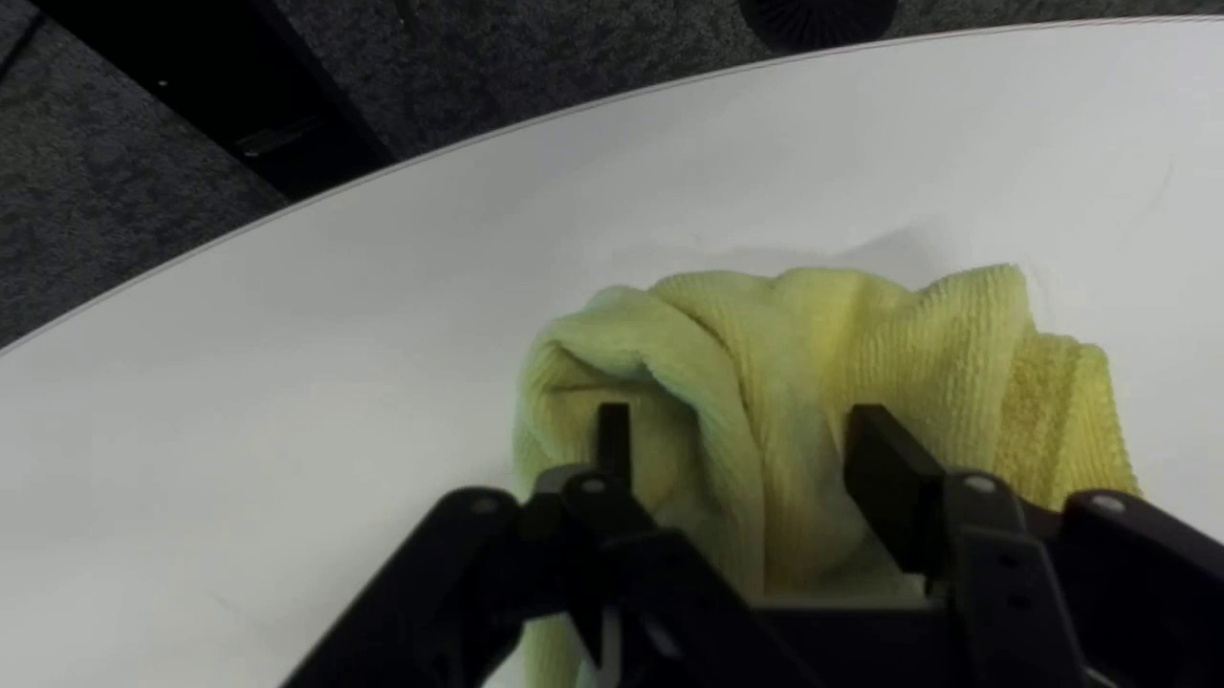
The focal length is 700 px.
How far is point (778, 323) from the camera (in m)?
0.17
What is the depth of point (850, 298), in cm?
17.5
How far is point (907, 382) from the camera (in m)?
0.17
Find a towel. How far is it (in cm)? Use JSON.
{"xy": [741, 356], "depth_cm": 16.4}
